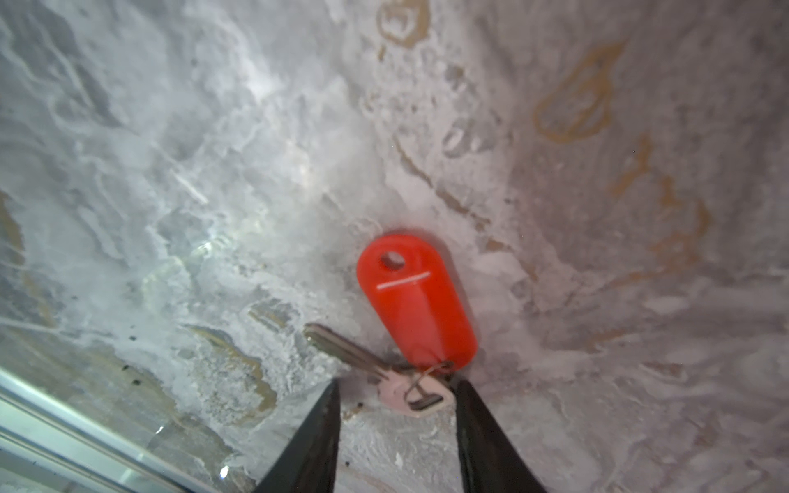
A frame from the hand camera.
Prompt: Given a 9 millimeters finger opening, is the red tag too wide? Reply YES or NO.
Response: YES

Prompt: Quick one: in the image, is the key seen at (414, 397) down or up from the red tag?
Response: down

